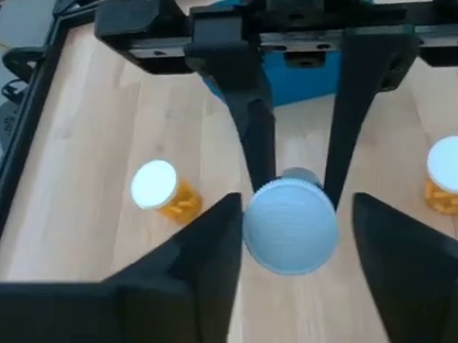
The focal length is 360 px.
width (the cap at (290, 230)) (inches)	1.1
depth reading for the cap at (290, 230) (inches)	4.1
